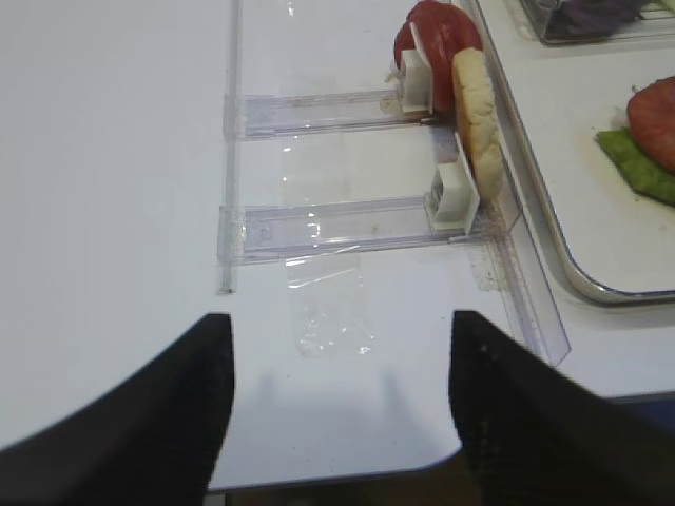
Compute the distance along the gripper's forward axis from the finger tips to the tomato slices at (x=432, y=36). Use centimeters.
25.2 centimeters
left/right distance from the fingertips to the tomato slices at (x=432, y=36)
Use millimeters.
right by 62 millimeters
